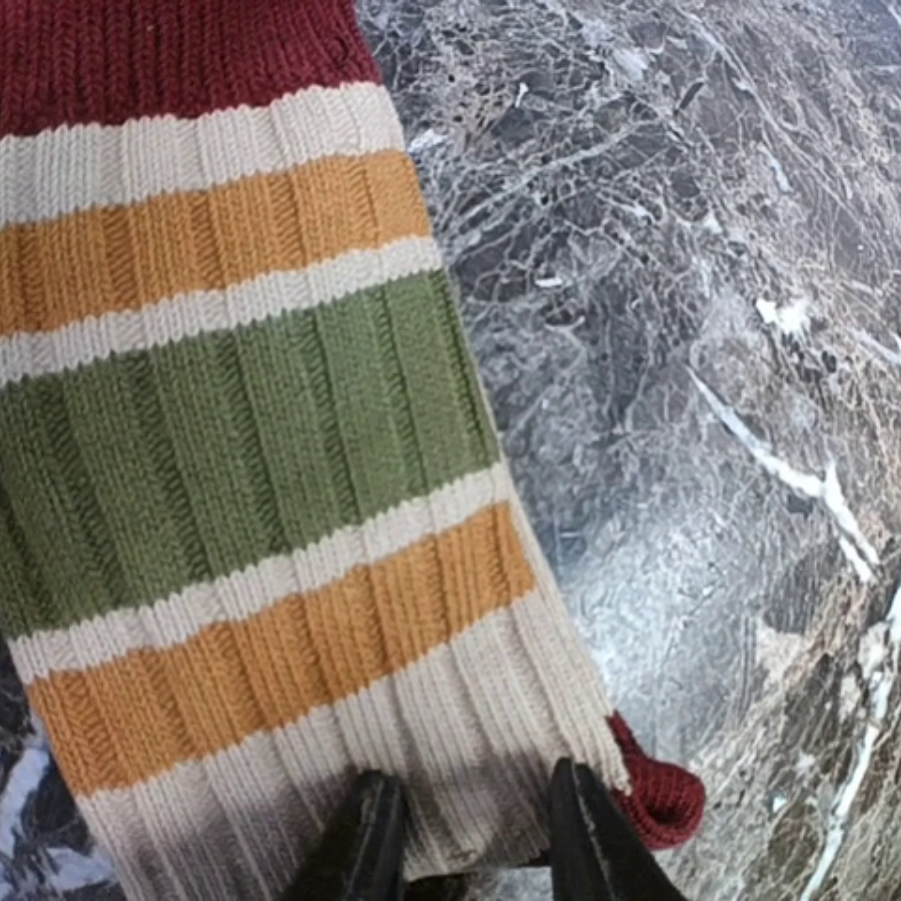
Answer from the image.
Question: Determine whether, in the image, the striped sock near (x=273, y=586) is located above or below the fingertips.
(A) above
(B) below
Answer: A

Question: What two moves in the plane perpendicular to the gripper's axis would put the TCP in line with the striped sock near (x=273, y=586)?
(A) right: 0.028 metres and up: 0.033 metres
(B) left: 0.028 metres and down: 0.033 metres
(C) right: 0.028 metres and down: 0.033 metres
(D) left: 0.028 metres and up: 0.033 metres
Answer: D

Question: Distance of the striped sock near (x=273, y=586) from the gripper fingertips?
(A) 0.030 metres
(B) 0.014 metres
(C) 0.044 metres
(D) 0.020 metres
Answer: C

